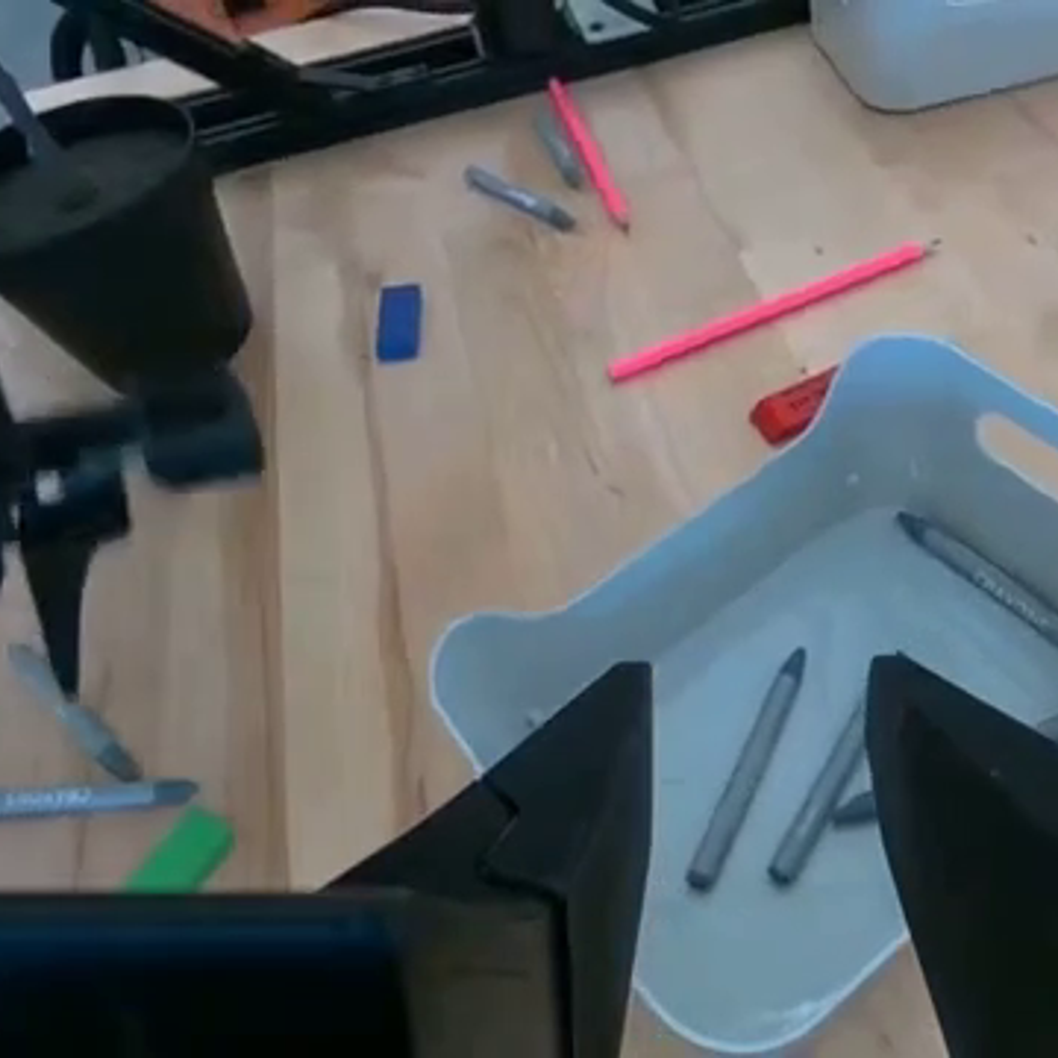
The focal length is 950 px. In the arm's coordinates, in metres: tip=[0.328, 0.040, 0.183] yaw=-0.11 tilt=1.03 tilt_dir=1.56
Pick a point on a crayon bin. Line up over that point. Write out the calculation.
Crayon bin: pixel (601, 633)
Where the gripper would land: (810, 1024)
Gap right in the picture ≈ -0.057 m
Gap up in the picture ≈ 0.110 m
Picture right, in the arm's axes = (cos(yaw), sin(yaw)) = (cos(-0.11), sin(-0.11)) = (0.994, -0.110)
Picture up, in the arm's axes = (-sin(yaw), cos(yaw)) = (0.110, 0.994)
Move = gap right * picture right + gap up * picture up = -0.057 * (0.994, -0.110) + 0.110 * (0.110, 0.994) = (-0.045, 0.116) m
Goal = tip + move = (0.328, 0.040) + (-0.045, 0.116) = (0.283, 0.156) m
Length of the move = sqrt((-0.045)^2 + 0.116^2) = 0.124 m
Lined up before moving (within 0.02 m)? 0.124 >= 0.02, so no
